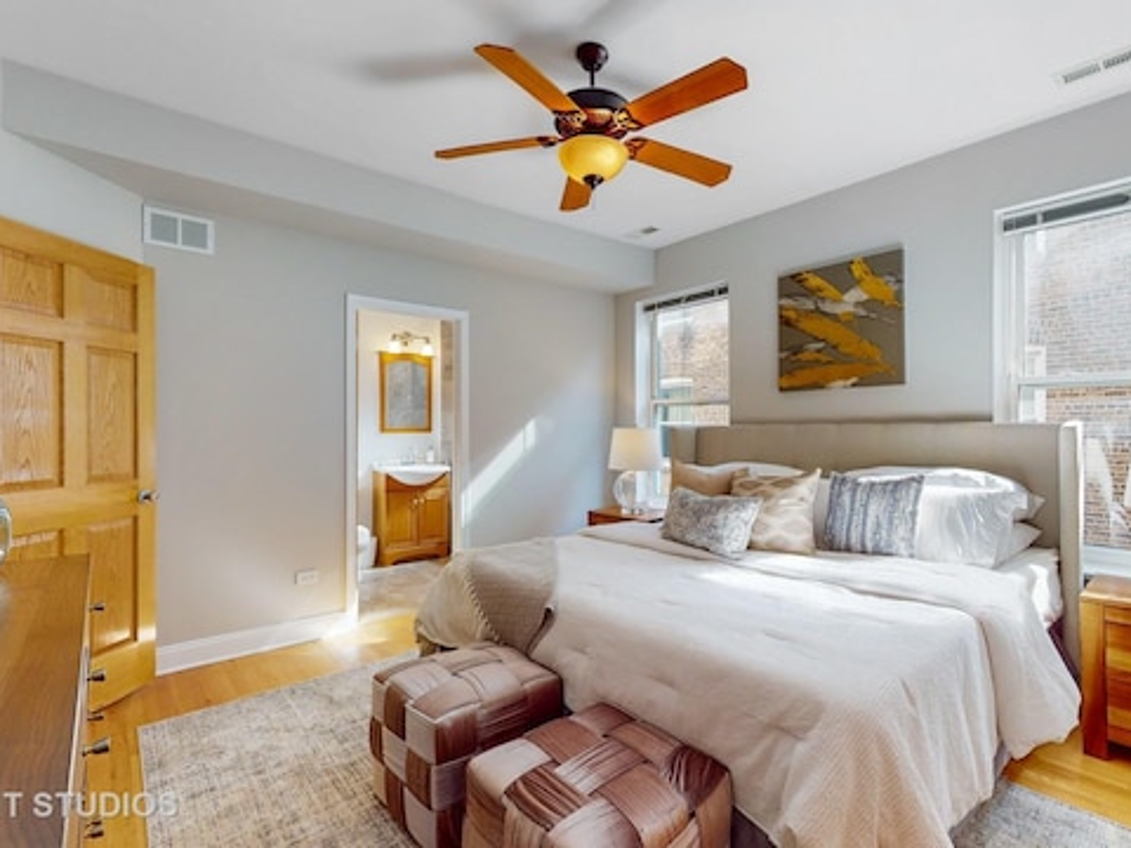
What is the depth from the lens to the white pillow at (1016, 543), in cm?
267.4
